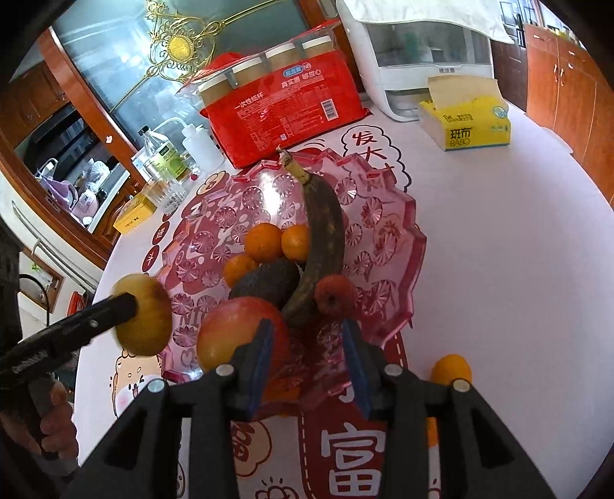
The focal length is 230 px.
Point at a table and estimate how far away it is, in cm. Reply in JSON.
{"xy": [499, 250], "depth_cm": 18.1}
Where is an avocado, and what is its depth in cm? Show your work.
Position in the image: (269, 284)
Opposite edges: (245, 275), (297, 286)
Size in pixels = sqrt((297 - 245)^2 + (286 - 275)^2) = 53 px
True size: about 4.8 cm
Distance from the camera = focal length * true size / size in pixels = 230 * 4.8 / 53 = 20.8 cm
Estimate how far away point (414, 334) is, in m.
0.18
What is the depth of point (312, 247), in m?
0.21
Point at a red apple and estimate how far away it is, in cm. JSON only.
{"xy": [234, 330], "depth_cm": 13.2}
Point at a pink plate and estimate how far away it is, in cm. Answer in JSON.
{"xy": [399, 238], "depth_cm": 16.3}
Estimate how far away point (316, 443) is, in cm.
15.5
